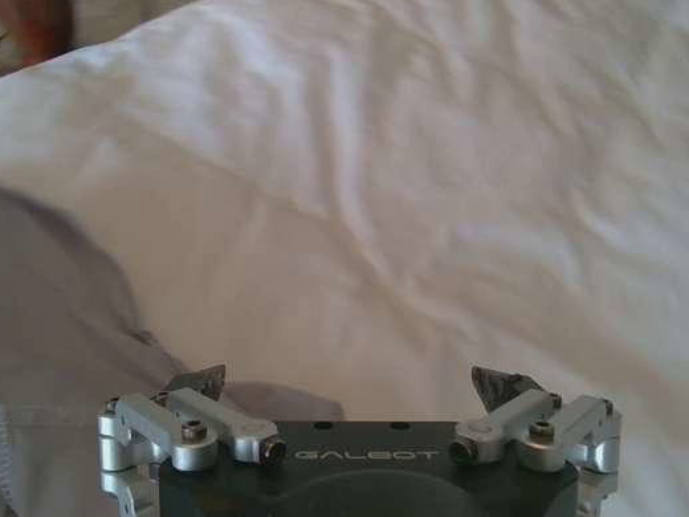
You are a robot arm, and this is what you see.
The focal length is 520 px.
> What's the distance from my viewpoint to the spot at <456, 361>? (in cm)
about 32.9 cm
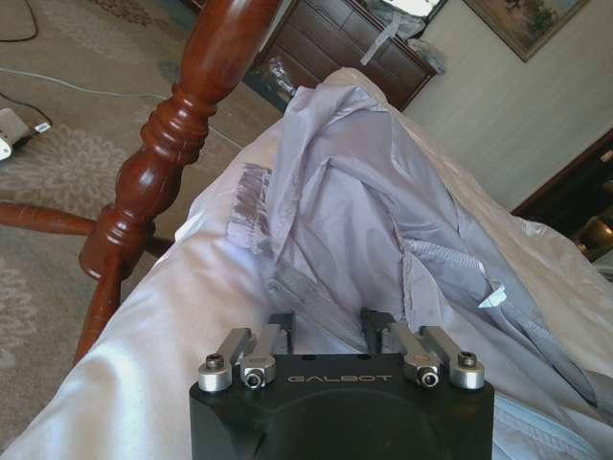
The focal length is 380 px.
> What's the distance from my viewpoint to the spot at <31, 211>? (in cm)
about 78.5 cm
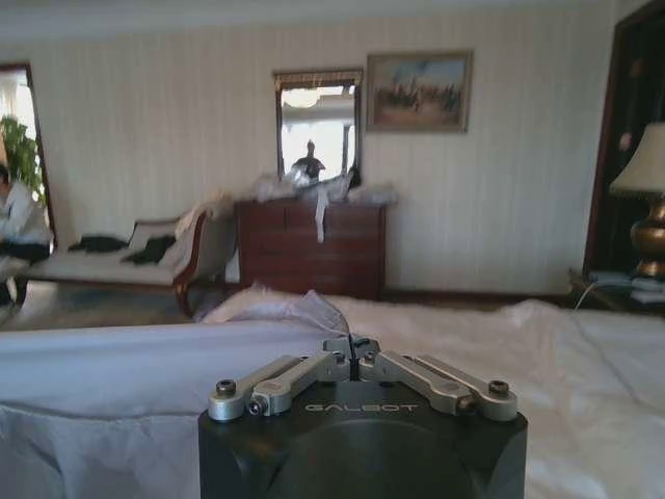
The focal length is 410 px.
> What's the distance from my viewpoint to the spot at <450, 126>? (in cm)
about 323.9 cm
